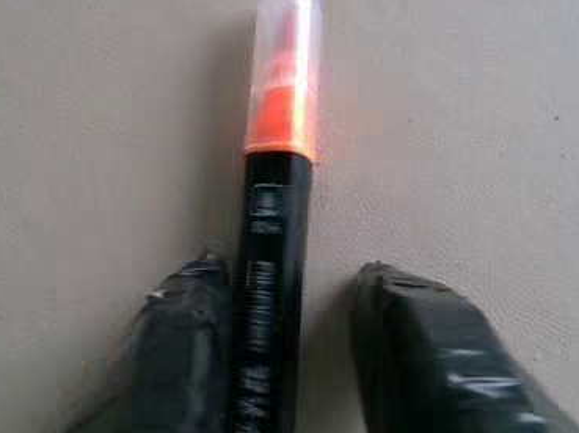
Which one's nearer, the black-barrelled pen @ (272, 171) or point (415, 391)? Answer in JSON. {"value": "point (415, 391)"}
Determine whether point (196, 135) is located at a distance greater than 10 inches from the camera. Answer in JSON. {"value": false}
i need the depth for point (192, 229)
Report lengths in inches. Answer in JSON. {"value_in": 4.1}
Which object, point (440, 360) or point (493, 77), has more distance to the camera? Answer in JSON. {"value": "point (493, 77)"}
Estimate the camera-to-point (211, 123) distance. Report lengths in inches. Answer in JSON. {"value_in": 4.4}
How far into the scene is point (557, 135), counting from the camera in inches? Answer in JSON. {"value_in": 4.6}
